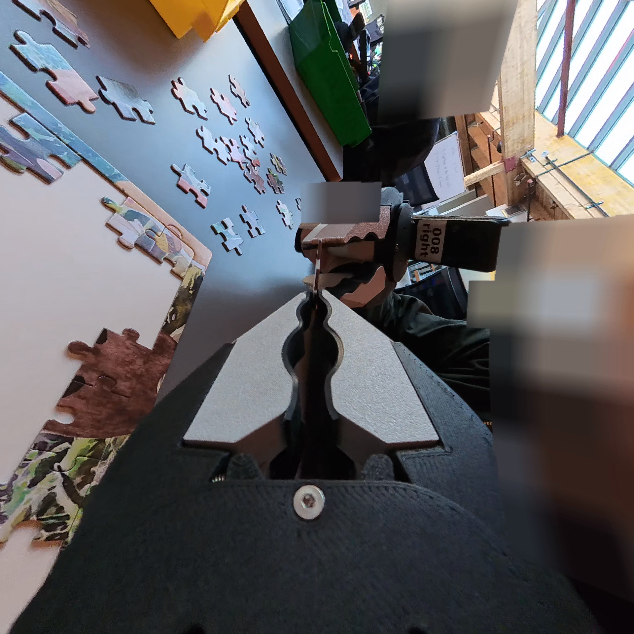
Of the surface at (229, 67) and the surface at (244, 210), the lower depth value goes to the surface at (244, 210).
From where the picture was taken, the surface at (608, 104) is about 460 cm away.
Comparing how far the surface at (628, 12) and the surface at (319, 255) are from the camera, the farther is the surface at (628, 12).
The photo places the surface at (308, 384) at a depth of 34 cm.
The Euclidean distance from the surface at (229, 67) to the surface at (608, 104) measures 744 cm.
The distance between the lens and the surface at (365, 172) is 108 cm.
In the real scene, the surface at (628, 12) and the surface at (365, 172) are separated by 672 cm, point to point.
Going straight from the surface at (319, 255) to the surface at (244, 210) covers 22 cm.
